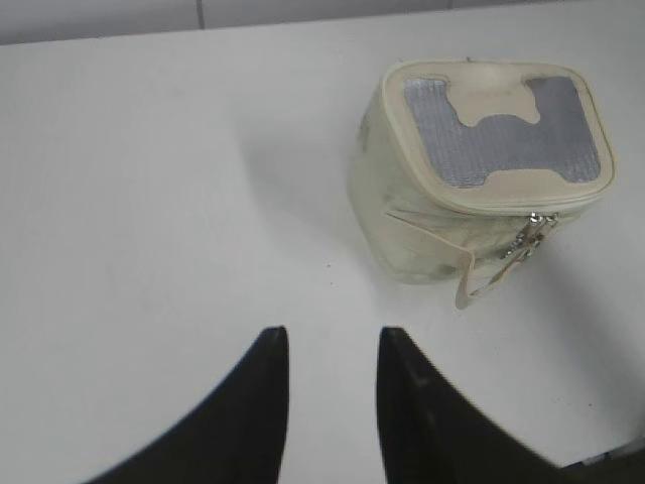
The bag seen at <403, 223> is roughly twenty-three centimetres across.
